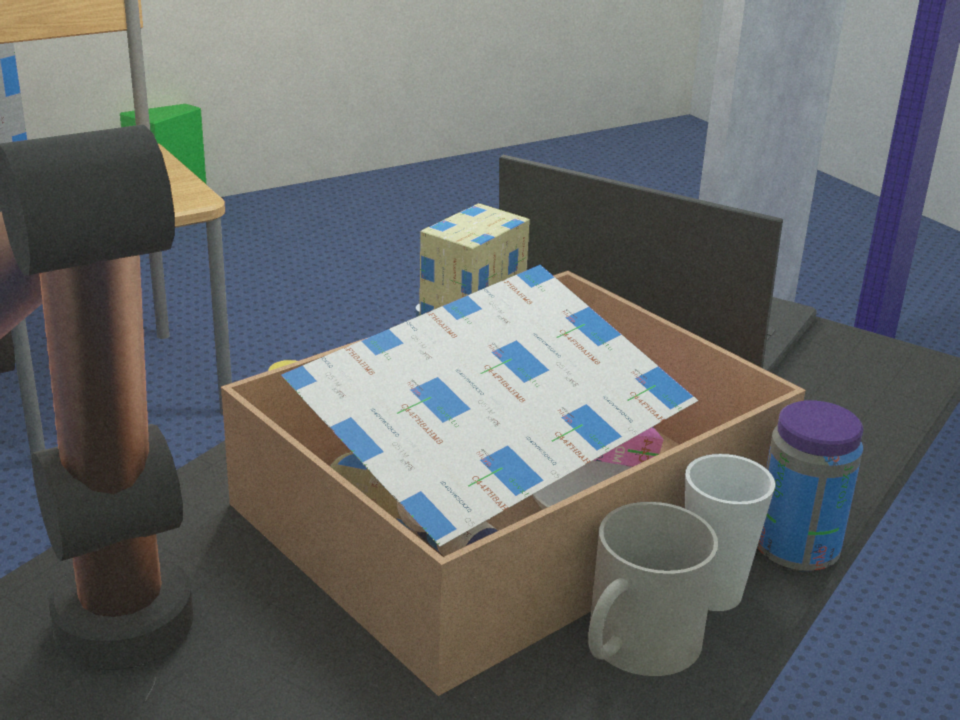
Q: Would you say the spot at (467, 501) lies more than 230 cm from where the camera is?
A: no
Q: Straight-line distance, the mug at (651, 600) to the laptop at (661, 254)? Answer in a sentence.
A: Measured point to point, the mug at (651, 600) and the laptop at (661, 254) are 48.7 cm apart.
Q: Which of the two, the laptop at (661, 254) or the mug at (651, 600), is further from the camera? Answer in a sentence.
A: Between the laptop at (661, 254) and the mug at (651, 600), the object deeper in the scene is the laptop.
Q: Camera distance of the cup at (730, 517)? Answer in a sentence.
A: Measured from the camera, the cup at (730, 517) is 95.8 cm away.
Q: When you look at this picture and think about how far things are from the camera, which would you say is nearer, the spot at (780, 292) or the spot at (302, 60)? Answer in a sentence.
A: Between the spot at (780, 292) and the spot at (302, 60), the lens is nearest to the spot at (780, 292).
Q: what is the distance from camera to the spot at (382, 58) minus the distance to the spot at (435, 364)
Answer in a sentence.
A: The depth gap between the spot at (435, 364) and the farther spot at (382, 58) is 262.5 cm.
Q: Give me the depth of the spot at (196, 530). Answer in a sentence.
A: In camera coordinates, the spot at (196, 530) has a depth of 108.2 cm.
